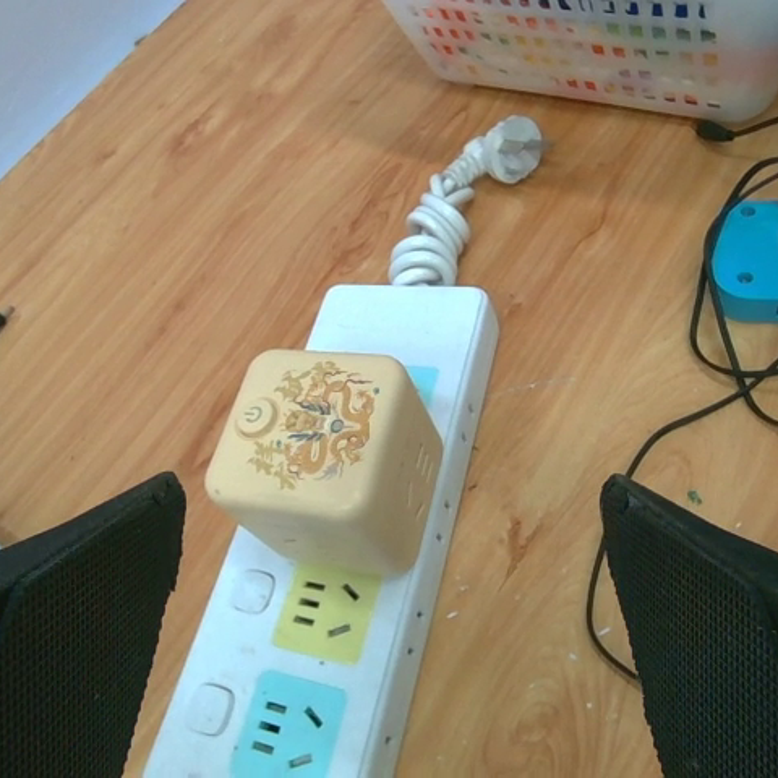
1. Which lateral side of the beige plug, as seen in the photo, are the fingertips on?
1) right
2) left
1
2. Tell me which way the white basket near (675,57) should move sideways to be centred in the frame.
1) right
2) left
2
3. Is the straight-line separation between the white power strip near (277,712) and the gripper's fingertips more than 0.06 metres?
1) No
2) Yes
2
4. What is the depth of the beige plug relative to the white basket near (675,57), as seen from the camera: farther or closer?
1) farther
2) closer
2
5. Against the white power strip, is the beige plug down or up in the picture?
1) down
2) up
2
